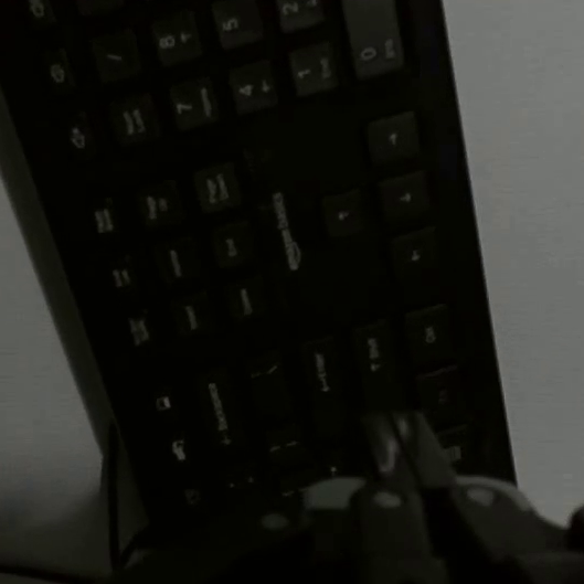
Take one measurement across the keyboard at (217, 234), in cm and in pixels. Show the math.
Real size ≈ 13.9 cm
Edges: (56, 259), (471, 197)
Size in the image = √((471 − 56)² + (259 − 197)²) = 420 px
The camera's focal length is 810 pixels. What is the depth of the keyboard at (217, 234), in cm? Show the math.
Distance = focal length × real size ÷ size in the image = 810 × 13.9 ÷ 420 = 26.8 cm
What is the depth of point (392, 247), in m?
0.270
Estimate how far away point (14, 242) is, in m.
0.288
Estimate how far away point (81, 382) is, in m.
0.308
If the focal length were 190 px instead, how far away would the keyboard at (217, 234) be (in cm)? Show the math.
Distance = focal length × real size ÷ size in the image = 190 × 13.9 ÷ 420 = 6.3 cm
